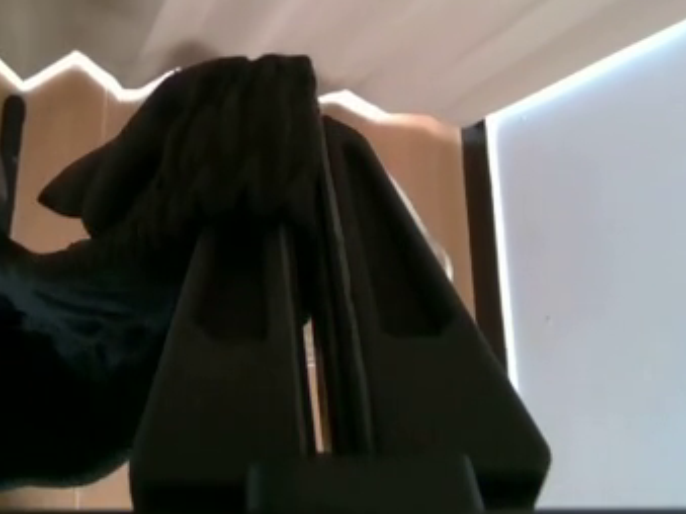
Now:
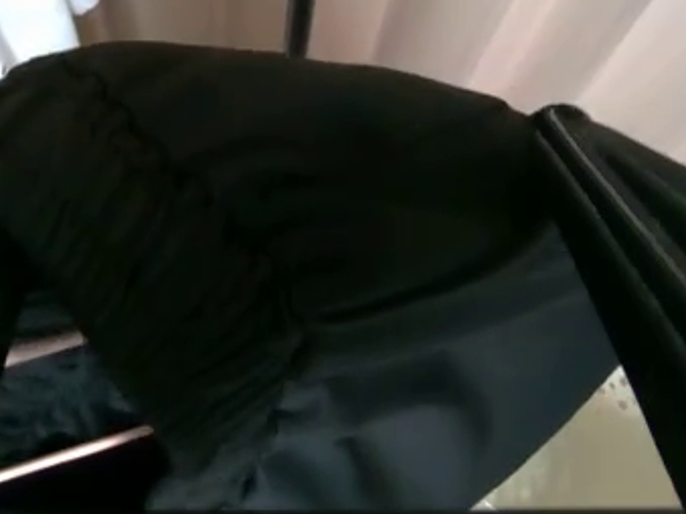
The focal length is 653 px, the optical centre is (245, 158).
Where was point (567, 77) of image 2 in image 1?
out of view
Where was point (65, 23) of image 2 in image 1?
out of view
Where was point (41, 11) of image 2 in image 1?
out of view
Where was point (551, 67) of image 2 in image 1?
out of view
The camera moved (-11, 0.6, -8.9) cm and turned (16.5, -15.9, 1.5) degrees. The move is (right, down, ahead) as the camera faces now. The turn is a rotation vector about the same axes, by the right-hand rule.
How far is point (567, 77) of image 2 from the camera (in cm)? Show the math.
In image 1: out of view, so can't triangulate
Depth ≈ 86.2 cm
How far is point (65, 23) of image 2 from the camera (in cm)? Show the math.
In image 1: out of view, so can't triangulate
Depth ≈ 71.6 cm
